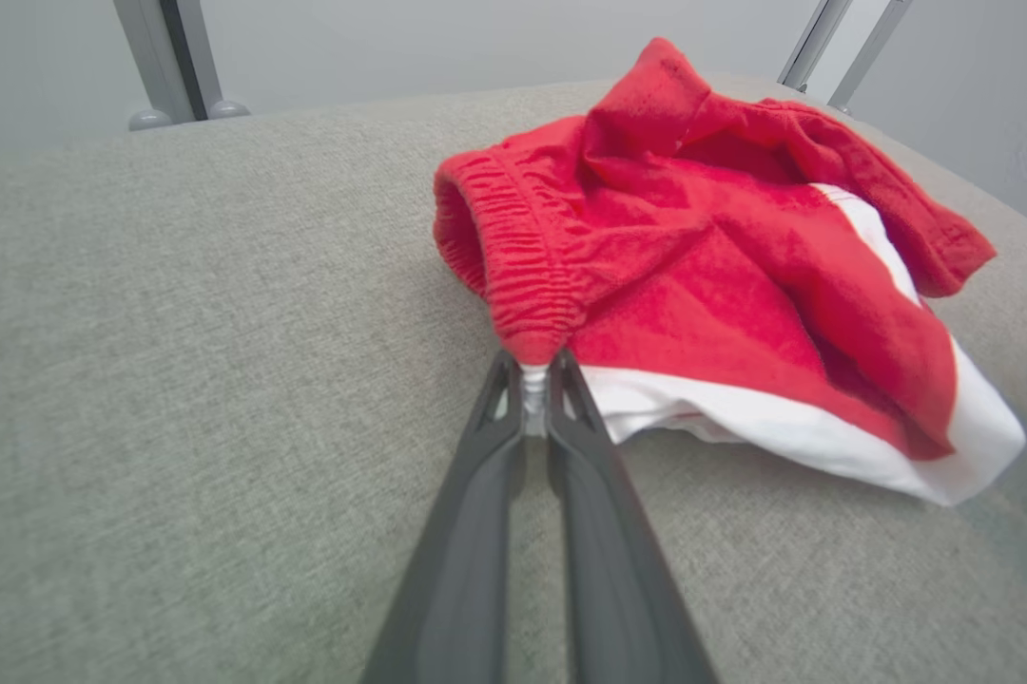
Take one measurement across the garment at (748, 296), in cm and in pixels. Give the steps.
Physical size ~ 15.9 cm
Opposite edges: (520, 134), (998, 473)
Size in the image = sqrt((998 - 520)**2 + (473 - 134)**2) = 586 px
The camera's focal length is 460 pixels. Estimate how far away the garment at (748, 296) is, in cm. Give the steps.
Depth = focal length * physical size / size in the image = 460 * 15.9 / 586 = 12.5 cm
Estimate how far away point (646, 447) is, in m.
0.135
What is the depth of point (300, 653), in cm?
8.8
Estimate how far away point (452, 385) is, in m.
0.136
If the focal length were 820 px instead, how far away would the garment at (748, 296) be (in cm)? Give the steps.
Depth = focal length * physical size / size in the image = 820 * 15.9 / 586 = 22.2 cm
